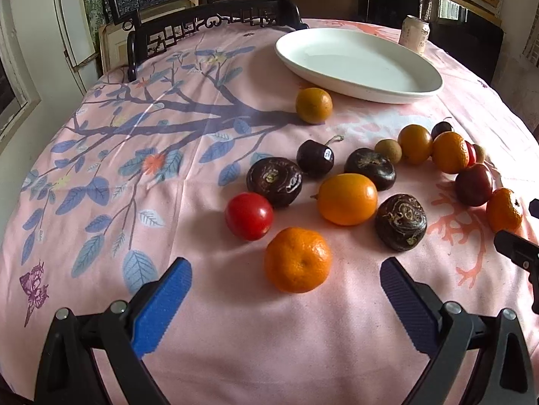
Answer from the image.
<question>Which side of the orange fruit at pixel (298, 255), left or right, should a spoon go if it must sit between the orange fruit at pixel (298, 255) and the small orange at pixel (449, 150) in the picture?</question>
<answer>Right.</answer>
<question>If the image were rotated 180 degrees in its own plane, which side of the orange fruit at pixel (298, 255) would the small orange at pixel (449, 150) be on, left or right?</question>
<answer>Left.</answer>
